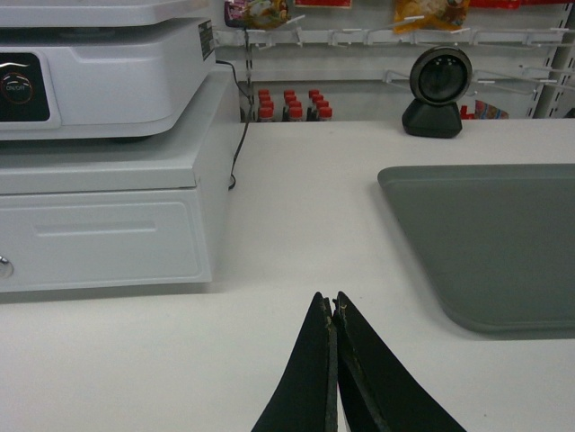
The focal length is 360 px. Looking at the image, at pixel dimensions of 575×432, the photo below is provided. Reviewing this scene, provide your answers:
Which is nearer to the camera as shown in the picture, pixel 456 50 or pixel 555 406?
pixel 555 406

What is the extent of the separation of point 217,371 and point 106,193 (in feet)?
0.440

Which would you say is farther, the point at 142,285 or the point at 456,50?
the point at 456,50

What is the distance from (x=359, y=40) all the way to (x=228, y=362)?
0.996 meters

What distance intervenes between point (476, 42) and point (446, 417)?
1207 millimetres

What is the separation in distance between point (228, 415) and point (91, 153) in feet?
0.627

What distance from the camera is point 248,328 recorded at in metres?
0.259

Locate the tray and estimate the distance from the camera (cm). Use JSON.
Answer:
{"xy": [490, 238], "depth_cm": 34.9}

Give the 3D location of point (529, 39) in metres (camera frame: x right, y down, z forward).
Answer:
(0.668, -0.520, 1.025)

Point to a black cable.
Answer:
(237,152)

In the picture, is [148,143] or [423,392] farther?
[148,143]

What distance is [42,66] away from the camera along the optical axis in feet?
0.661

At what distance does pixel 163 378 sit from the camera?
0.740 feet

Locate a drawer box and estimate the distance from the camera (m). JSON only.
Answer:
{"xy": [104, 180], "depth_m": 0.227}

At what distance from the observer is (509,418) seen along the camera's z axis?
0.204m

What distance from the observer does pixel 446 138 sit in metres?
0.600

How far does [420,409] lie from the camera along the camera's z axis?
0.062 m

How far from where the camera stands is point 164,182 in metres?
0.231

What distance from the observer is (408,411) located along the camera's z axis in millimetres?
62

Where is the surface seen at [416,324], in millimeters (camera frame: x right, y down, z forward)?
(88, 75, 261)
